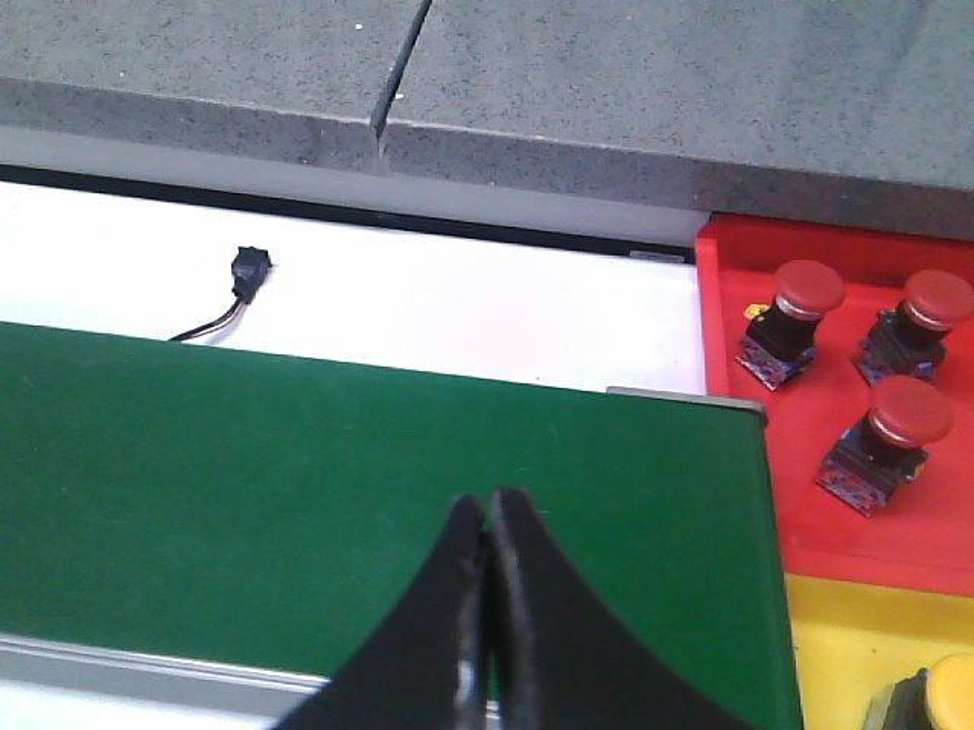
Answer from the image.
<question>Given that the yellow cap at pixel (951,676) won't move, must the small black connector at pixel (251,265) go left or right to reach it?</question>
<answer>right</answer>
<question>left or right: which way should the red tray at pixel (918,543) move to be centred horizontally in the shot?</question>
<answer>left</answer>
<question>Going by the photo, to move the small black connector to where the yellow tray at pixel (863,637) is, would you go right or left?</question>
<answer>right</answer>
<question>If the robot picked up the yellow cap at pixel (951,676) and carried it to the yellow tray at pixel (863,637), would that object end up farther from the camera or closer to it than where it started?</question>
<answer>farther</answer>
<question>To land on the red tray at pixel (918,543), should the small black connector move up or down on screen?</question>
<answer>down</answer>
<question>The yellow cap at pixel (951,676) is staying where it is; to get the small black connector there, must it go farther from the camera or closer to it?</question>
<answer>closer</answer>
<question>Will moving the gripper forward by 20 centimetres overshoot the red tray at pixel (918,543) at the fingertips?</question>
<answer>no</answer>
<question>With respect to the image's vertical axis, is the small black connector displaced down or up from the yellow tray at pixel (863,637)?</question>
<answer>up</answer>
